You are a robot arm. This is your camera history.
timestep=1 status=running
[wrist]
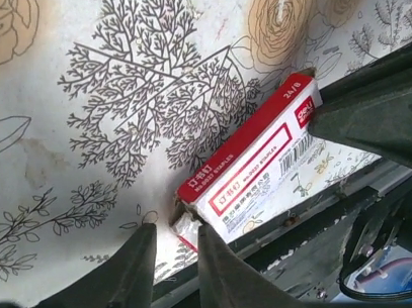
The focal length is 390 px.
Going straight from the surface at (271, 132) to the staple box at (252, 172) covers 1.6 cm.
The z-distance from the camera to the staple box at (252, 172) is 15.0 cm.
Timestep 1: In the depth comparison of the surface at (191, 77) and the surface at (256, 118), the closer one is the surface at (191, 77).
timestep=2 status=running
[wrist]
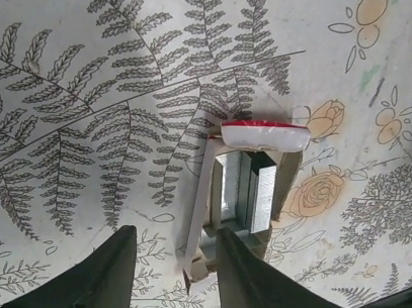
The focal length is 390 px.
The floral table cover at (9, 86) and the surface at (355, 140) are 14.0 cm apart.
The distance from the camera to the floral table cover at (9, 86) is 11.4 cm.
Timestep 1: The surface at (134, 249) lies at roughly 11.1 cm from the camera.
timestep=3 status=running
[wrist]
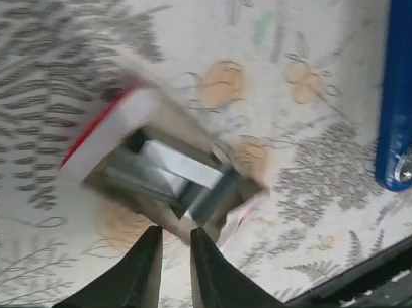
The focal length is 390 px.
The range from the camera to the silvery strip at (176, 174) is 14.1 cm.
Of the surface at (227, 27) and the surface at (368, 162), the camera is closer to the surface at (227, 27).
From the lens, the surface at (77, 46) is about 11.3 cm away.
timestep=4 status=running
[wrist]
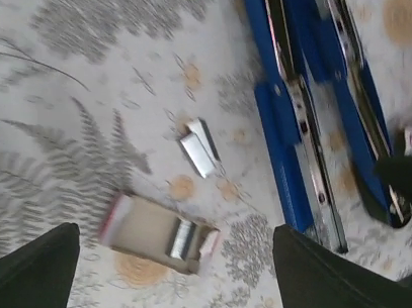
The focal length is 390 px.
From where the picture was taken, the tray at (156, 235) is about 27.3 cm away.
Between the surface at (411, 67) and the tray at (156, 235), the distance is 26.3 cm.
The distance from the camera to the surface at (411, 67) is 35.5 cm.
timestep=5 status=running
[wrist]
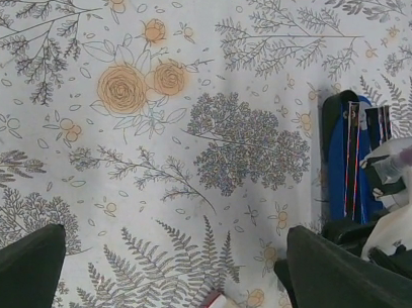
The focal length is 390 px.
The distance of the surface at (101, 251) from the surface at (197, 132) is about 12.6 cm.
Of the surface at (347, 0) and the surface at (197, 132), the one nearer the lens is the surface at (197, 132).
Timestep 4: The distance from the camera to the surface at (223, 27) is 28.1 cm.
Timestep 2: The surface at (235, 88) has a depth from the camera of 14.3 cm.
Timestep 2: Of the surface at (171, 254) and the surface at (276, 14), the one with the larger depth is the surface at (171, 254).
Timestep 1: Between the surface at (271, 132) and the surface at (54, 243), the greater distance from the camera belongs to the surface at (271, 132).
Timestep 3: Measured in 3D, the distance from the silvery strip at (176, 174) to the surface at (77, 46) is 5.4 cm.
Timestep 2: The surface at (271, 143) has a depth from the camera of 14.7 cm.
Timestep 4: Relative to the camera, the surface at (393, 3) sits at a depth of 34.0 cm.
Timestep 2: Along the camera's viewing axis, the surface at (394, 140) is 18.8 cm out.
